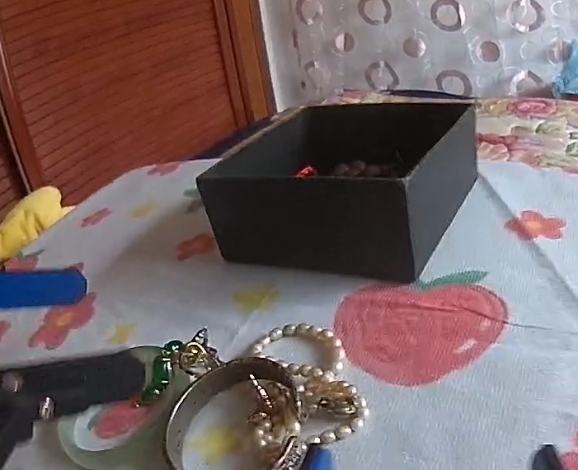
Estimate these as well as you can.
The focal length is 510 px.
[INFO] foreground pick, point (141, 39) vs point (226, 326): point (226, 326)
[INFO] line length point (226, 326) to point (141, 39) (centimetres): 110
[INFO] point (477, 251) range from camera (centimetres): 26
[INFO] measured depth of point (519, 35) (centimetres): 183
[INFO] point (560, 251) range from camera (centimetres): 24
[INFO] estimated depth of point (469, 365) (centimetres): 19
